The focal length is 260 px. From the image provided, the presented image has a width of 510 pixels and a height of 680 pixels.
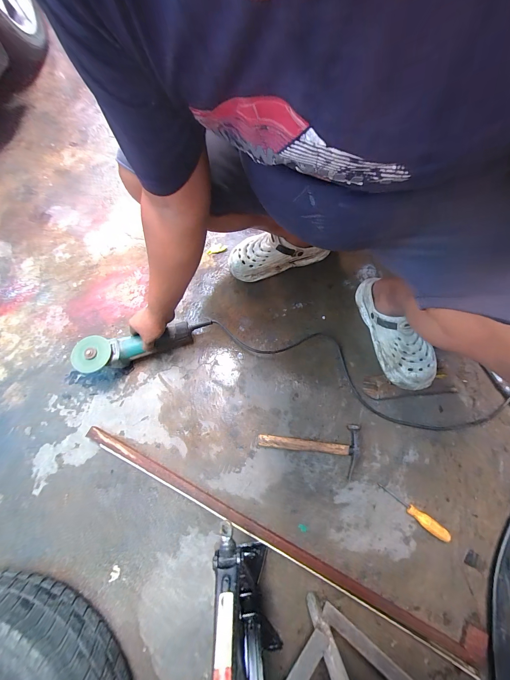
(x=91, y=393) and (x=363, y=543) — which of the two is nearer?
(x=363, y=543)

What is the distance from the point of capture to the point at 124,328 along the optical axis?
71.9 cm

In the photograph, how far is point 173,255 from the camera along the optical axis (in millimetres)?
446

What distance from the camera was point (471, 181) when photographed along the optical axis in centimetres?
24.4

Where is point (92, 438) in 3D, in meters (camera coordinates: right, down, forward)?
(-0.384, 0.233, 0.608)

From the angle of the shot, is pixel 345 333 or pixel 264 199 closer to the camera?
pixel 264 199

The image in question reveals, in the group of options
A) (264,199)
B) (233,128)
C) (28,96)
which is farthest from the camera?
(28,96)

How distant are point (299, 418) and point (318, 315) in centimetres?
28.0

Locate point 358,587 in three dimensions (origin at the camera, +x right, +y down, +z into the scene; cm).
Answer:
(21.1, 50.8, 52.6)

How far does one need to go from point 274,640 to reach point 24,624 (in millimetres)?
444

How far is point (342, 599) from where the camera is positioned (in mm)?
521

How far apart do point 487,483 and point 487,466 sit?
37 mm

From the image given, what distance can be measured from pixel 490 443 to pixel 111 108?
92.3 cm

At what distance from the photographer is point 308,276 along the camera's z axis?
756mm

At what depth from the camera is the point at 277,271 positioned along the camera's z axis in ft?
2.45

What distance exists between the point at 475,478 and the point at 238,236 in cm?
87.2

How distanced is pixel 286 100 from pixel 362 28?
7.2 cm

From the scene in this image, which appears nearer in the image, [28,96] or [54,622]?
[54,622]

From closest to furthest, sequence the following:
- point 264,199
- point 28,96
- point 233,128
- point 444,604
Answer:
point 233,128, point 264,199, point 444,604, point 28,96

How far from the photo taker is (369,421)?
625 mm

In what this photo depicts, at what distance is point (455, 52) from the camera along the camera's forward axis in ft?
0.45

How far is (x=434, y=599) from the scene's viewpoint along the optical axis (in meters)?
0.52

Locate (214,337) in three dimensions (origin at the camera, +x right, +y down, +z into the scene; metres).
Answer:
(-0.111, -0.006, 0.700)
